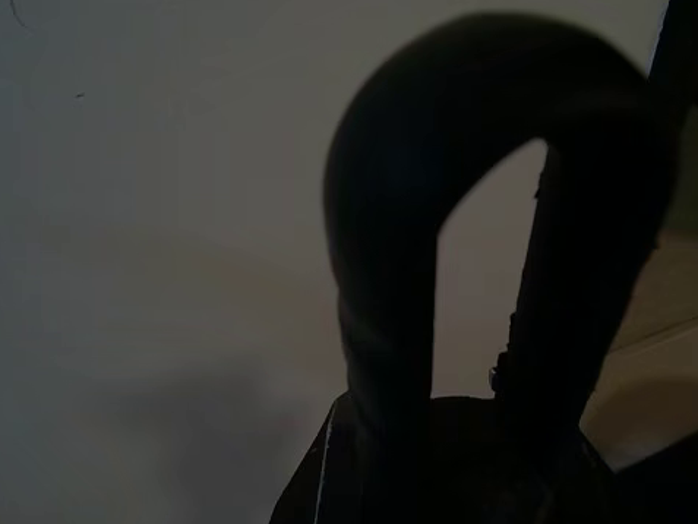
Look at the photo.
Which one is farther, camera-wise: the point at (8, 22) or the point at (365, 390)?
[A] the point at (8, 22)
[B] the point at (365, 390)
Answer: [A]
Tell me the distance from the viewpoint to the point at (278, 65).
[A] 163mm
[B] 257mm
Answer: [B]
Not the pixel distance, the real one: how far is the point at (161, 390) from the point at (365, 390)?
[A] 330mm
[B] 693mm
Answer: [A]
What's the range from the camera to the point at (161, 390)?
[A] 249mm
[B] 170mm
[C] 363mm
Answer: [C]
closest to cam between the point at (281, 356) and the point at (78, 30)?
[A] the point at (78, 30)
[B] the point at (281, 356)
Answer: [A]
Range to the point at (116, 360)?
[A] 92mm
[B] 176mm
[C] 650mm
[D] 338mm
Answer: [D]
